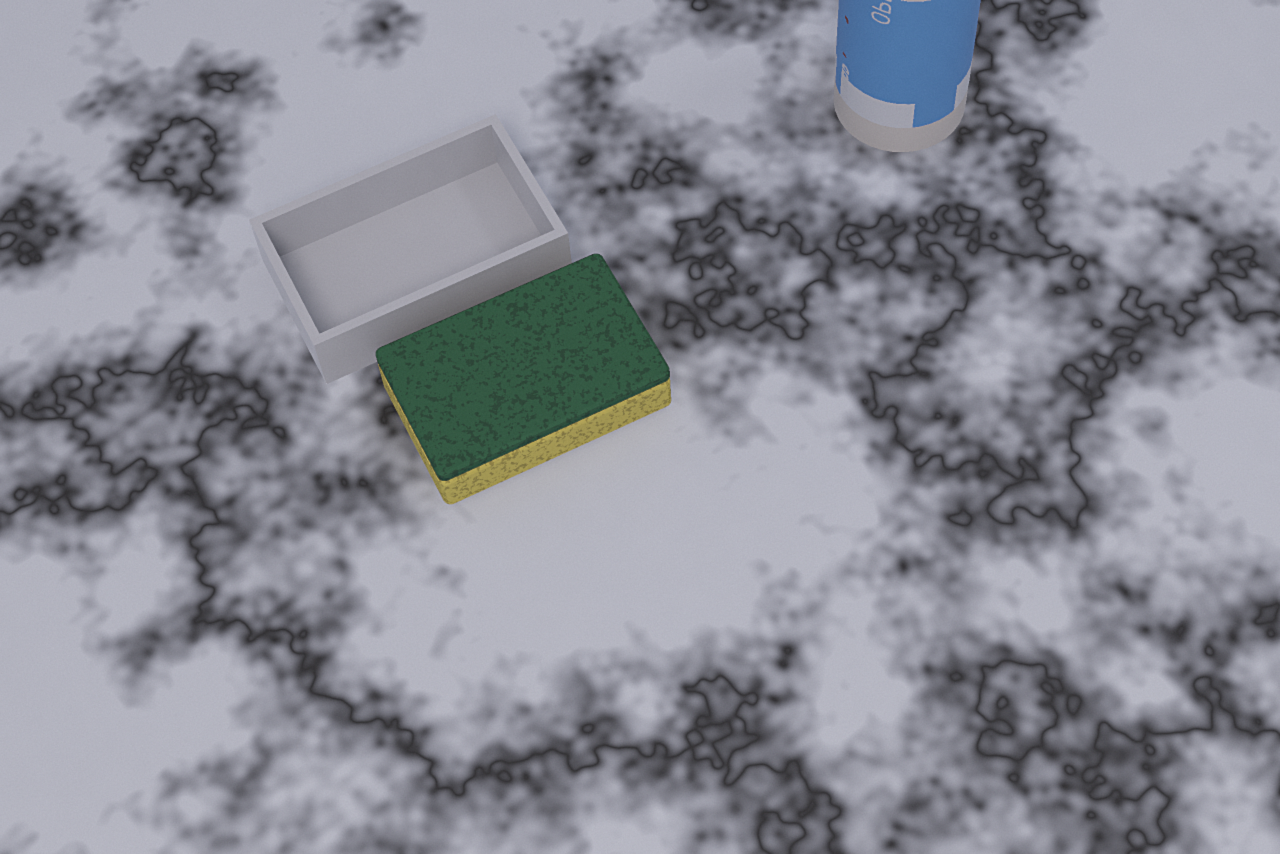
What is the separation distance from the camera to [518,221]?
817mm

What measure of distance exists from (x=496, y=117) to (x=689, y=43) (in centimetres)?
9.4

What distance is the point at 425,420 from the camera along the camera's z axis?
752mm

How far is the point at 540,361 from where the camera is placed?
30.00 inches

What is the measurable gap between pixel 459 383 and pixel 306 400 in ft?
0.209

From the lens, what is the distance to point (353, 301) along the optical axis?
80.3cm

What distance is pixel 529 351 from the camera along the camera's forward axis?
764 mm

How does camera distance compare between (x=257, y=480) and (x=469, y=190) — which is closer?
(x=257, y=480)

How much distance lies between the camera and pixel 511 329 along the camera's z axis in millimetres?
769

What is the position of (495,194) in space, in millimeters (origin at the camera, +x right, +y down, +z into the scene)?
(-54, -88, 824)

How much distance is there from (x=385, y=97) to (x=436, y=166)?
0.054 meters

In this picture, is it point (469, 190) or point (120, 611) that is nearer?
point (120, 611)

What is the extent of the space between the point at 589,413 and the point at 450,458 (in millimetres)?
50

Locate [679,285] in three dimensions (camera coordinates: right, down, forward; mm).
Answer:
(15, -52, 804)

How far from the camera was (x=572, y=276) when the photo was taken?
77.9 cm

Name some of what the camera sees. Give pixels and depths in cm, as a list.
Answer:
- sponge (524,377): 75.9 cm

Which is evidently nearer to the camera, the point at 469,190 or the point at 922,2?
the point at 922,2

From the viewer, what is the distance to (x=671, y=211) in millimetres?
821
